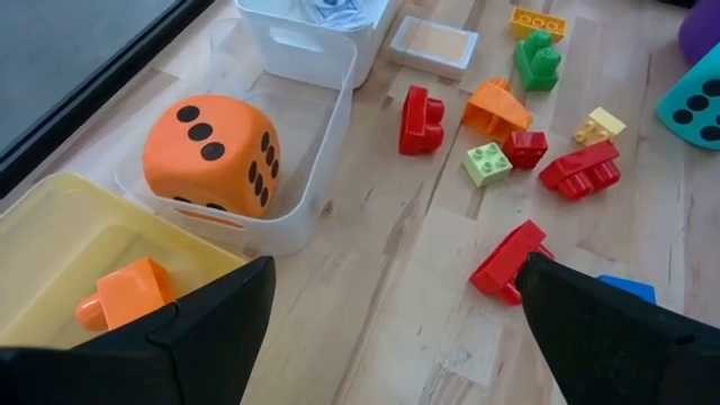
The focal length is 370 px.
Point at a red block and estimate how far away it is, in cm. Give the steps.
Pixel: (423, 110)
Edge pixels: (419, 153), (426, 88)
Span in pixels = sqrt((426 - 419)^2 + (153 - 88)^2) = 65 px
Actual span: about 6.7 cm
Distance = focal length * actual span / span in pixels = 370 * 6.7 / 65 = 38.1 cm
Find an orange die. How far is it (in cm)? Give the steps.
Pixel: (210, 155)
Edge pixels: (149, 136), (277, 165)
Span in pixels = sqrt((277 - 149)^2 + (165 - 136)^2) = 131 px
Actual span: about 9.7 cm
Distance = focal length * actual span / span in pixels = 370 * 9.7 / 131 = 27.4 cm
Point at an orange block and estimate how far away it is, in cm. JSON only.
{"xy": [496, 116], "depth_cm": 35.3}
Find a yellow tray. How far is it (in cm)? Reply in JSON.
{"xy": [75, 232], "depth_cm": 30.8}
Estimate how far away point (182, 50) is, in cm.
43.2
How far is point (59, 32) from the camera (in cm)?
174.1
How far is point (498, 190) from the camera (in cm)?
34.6
